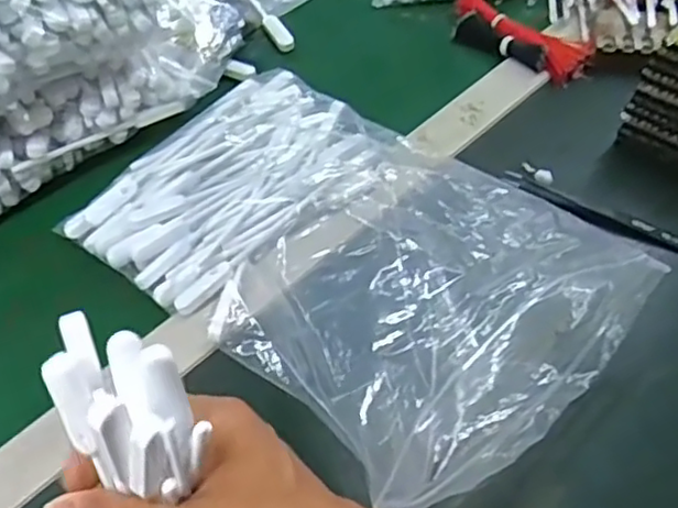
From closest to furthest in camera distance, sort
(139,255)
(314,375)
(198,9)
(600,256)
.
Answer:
1. (314,375)
2. (600,256)
3. (139,255)
4. (198,9)

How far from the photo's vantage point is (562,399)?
0.401 meters

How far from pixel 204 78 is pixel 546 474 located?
1.219 ft

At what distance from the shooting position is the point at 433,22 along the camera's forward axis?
0.636 meters

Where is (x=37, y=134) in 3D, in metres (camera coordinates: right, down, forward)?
(-0.217, -0.086, 0.495)

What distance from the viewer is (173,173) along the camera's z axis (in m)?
0.501

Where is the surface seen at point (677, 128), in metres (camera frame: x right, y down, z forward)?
(0.227, -0.085, 0.492)

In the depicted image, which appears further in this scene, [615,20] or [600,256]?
[615,20]

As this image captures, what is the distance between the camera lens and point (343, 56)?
63.2 centimetres

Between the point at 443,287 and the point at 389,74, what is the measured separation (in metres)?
0.326

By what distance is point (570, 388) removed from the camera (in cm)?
40.7

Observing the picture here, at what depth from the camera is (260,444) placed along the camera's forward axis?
0.294m

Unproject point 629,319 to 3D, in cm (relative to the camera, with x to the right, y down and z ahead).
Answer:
(16.0, 3.6, 40.5)

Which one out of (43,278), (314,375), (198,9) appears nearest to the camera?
(314,375)

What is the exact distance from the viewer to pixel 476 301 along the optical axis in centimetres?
34.2

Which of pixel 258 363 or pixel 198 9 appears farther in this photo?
pixel 198 9

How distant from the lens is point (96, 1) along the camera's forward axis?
0.448 metres

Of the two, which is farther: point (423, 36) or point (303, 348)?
point (423, 36)

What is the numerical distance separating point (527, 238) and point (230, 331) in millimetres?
183

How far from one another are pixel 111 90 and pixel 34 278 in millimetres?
158

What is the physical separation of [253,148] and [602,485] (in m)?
0.311

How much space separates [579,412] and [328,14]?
16.56 inches

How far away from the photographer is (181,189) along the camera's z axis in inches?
19.59
